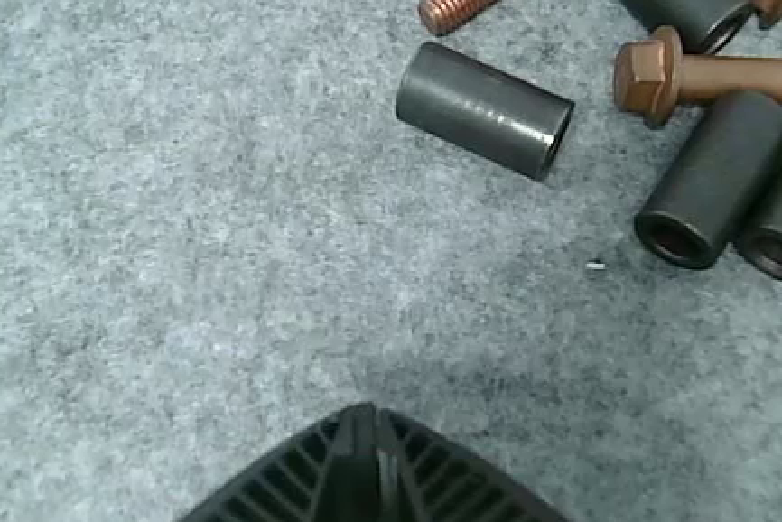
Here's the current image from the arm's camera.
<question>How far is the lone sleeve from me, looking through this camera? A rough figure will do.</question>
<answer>Close to 6 inches.</answer>
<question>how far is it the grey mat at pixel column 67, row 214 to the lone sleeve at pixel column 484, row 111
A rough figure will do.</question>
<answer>roughly 4 inches</answer>
